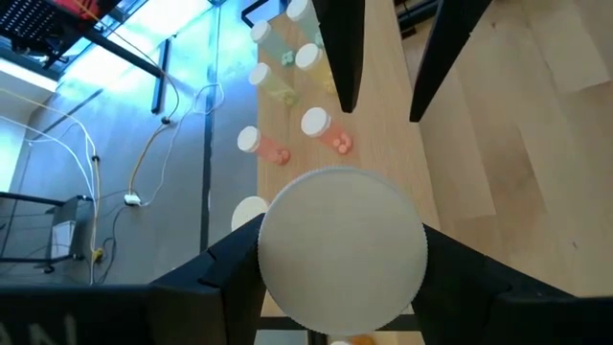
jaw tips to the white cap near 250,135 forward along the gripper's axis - 22.0 cm
